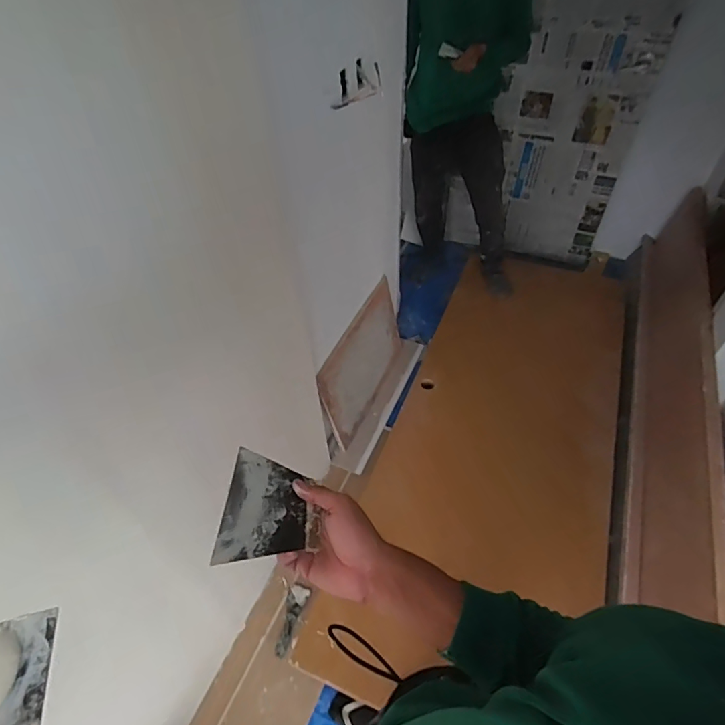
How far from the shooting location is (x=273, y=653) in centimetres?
135.1

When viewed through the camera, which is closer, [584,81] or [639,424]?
[639,424]

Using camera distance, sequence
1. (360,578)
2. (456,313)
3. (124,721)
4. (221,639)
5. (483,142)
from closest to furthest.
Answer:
(360,578)
(124,721)
(221,639)
(483,142)
(456,313)

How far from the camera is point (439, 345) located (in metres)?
2.137

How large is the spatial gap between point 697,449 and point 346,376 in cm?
110.0

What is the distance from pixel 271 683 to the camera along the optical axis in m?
1.313

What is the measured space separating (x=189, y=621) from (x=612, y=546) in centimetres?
127.9

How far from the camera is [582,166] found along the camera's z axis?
2.079m

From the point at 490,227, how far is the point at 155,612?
6.073 feet

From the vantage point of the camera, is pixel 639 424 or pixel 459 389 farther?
pixel 459 389

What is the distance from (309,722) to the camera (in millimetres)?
1264

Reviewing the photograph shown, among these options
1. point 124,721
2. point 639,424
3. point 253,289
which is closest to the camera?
point 253,289

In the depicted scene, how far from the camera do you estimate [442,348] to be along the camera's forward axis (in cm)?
212.7

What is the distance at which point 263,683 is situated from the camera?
131.0 centimetres

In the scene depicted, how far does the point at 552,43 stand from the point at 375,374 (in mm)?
1477

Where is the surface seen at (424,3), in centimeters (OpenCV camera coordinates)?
(22.4, -129.9, 165.2)

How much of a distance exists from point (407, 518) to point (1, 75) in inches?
54.17

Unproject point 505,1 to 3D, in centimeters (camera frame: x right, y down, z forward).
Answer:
(48.8, -122.9, 155.3)

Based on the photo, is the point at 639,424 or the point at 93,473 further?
the point at 639,424

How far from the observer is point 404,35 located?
134.8cm

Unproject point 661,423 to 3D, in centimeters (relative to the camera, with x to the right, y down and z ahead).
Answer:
(97.3, 19.9, 148.7)

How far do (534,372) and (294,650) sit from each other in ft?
4.464

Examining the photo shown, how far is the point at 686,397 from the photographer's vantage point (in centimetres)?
139.9
